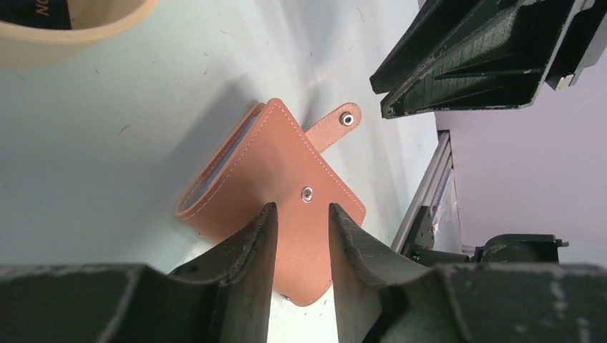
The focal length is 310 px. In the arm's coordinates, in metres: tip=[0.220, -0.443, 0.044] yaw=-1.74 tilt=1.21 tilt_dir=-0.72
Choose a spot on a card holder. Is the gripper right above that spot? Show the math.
Card holder: pixel (268, 167)
Going straight down, the gripper lands at: (249, 206)
Error right in the image: about -0.011 m (as if seen from straight overhead; perspective puts the point's pixel right of the landing spot)
Error up in the image: about 0.021 m
Image right, in the arm's axes = (cos(yaw), sin(yaw)) = (cos(-1.74), sin(-1.74)) = (-0.168, -0.986)
Image up, in the arm's axes = (-sin(yaw), cos(yaw)) = (0.986, -0.168)
Move = error right * image right + error up * image up = -0.011 * (-0.168, -0.986) + 0.021 * (0.986, -0.168) = (0.023, 0.007) m
Target = tip + move = (0.220, -0.443) + (0.023, 0.007) = (0.243, -0.436) m
Length of the move = sqrt(0.023^2 + 0.007^2) = 0.024 m
Lined up (within 0.02 m)? 0.024 >= 0.02, so no
